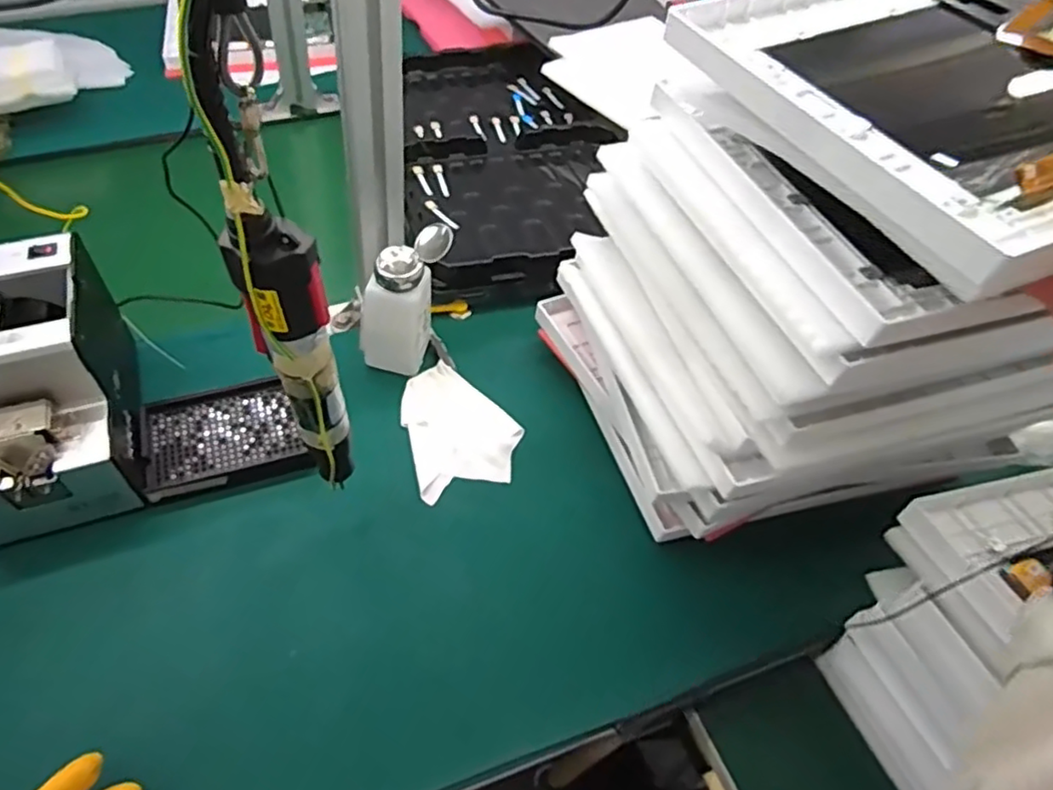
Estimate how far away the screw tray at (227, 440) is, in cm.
54.7
